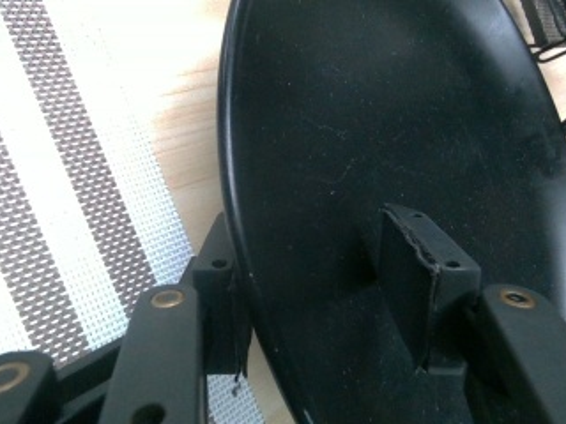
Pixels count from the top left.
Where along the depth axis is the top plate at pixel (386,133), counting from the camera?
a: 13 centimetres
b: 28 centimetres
a

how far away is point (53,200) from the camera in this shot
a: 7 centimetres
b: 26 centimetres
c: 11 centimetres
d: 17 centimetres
c

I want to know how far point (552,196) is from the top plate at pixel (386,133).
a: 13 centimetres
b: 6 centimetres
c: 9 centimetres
a

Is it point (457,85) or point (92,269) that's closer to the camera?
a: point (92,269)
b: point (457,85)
a

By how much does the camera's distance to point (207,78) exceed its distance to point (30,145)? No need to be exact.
4 centimetres

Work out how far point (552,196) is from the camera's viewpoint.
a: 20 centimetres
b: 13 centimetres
a

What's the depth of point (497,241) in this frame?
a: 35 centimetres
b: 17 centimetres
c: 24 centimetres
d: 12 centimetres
b

